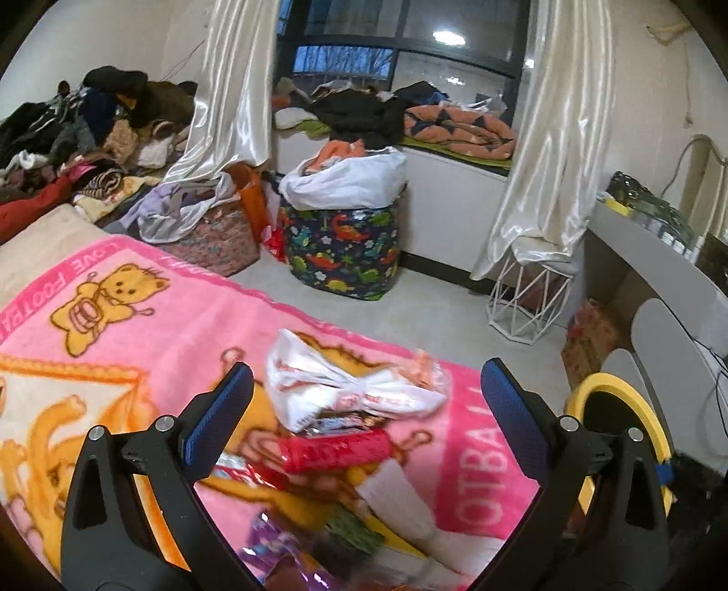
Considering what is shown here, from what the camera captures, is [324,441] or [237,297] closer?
[324,441]

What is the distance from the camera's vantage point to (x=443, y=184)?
1244 mm

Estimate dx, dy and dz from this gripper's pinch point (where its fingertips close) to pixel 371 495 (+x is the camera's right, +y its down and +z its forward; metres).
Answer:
(0.006, 0.107, 0.024)

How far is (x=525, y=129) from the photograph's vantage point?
0.868 metres

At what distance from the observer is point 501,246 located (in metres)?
1.116

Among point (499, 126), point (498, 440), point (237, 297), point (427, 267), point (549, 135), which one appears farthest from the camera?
point (427, 267)

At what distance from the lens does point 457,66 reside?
1.423 metres

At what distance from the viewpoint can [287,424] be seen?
211mm

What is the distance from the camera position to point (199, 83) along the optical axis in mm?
1126

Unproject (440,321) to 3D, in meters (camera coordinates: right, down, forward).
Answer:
(0.342, 0.144, 1.212)

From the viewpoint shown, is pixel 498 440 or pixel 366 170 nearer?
pixel 498 440

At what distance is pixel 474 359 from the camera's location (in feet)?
3.432

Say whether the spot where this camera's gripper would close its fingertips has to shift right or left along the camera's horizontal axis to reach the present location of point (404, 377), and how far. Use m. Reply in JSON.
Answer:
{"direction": "right", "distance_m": 0.036}

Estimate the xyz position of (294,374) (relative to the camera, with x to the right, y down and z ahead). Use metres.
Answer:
(-0.057, 0.071, 0.219)

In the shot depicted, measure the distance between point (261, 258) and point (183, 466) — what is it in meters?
1.427

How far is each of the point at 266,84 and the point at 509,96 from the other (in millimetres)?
1570

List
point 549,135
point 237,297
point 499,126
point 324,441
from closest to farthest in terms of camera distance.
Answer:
point 324,441 < point 237,297 < point 549,135 < point 499,126

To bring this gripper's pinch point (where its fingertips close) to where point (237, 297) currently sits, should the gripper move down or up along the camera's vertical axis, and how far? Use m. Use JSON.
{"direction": "up", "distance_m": 0.024}

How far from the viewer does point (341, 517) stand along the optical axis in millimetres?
143

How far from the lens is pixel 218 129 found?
1.144m

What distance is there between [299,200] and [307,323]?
2.381 feet

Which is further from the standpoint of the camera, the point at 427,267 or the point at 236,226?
the point at 427,267

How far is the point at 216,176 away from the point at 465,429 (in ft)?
4.539

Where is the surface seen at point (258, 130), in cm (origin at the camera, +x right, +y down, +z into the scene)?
(-55.7, -84.4, 124.1)

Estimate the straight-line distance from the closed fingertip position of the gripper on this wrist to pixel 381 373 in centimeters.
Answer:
11.8

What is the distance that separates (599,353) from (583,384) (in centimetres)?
86.9

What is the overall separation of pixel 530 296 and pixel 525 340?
212mm
